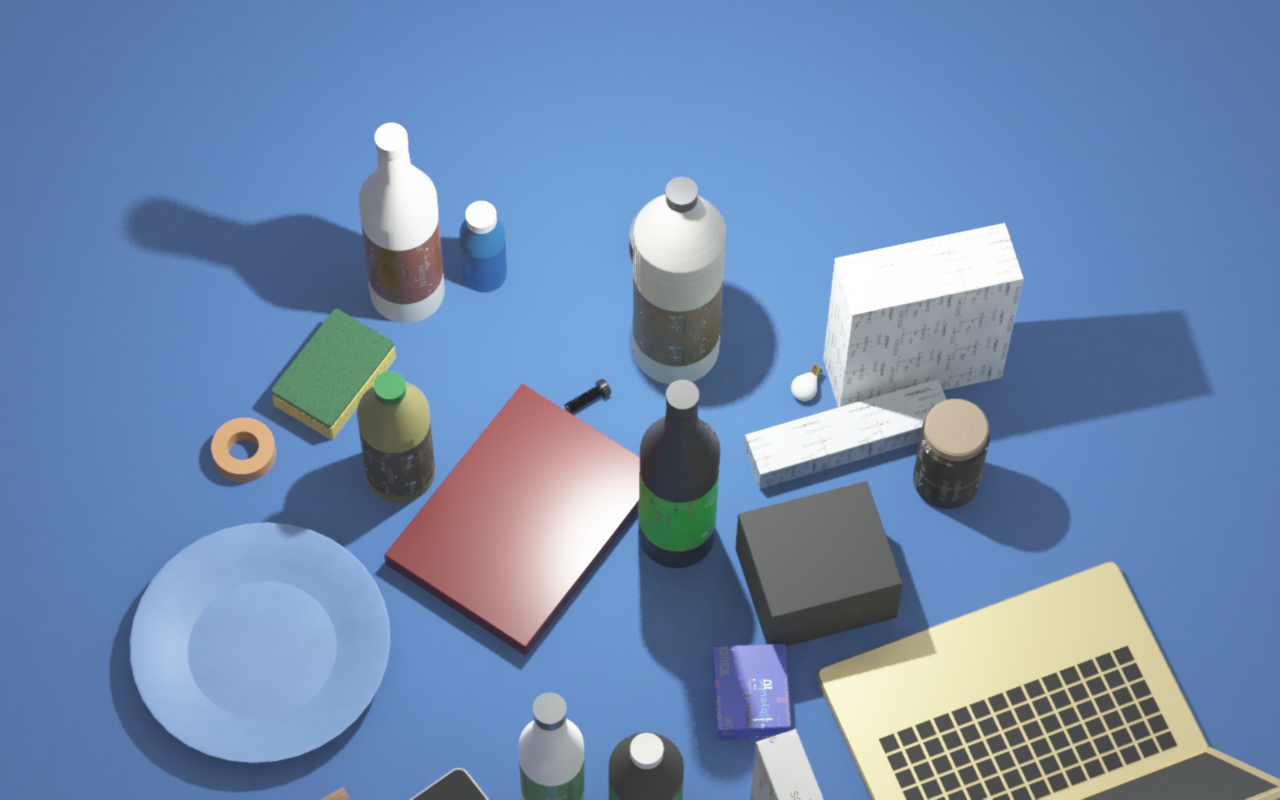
<question>the depth at the plate @ (x=260, y=642)?</question>
<answer>approximately 3.36 m</answer>
<question>What's the depth to the bottle @ (x=396, y=439)?</question>
<answer>approximately 3.31 m</answer>
<question>How far is the spot at (x=702, y=428) from me, looking through this camera?</question>
<answer>approximately 3.22 m</answer>
<question>the depth at the box @ (x=841, y=434)?</question>
<answer>approximately 3.43 m</answer>
<question>please estimate depth for the spot at (x=986, y=615)</question>
<answer>approximately 3.37 m</answer>
